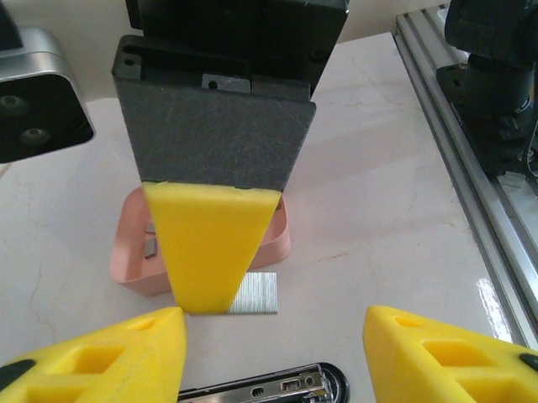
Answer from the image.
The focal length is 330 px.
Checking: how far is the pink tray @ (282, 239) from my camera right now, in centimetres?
29
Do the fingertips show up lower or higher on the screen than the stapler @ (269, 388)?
higher
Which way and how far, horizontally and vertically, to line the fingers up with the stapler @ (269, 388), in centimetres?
0 to the left and 14 down
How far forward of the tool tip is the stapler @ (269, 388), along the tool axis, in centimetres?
8
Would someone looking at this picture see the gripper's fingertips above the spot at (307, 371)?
yes
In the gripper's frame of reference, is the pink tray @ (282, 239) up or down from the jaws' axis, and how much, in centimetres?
9 down
